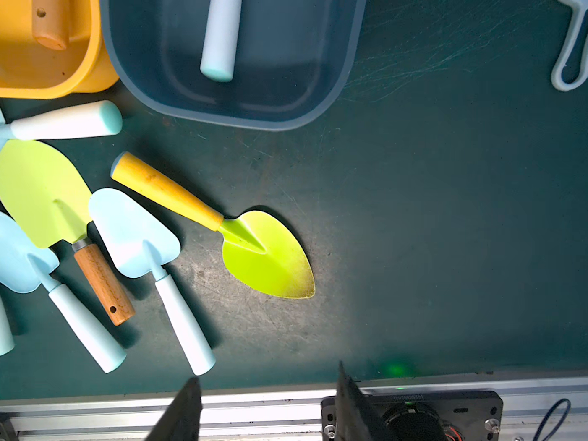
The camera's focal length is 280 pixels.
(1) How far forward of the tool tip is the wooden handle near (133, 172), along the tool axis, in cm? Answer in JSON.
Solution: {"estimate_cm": 17.4}
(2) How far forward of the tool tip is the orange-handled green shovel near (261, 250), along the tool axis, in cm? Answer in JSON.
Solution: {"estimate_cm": 18.7}
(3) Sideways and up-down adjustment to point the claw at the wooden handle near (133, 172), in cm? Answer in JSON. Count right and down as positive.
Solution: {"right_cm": -11.6, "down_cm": -2.8}
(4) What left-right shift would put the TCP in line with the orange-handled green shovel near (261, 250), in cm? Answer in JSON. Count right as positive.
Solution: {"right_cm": -0.8}
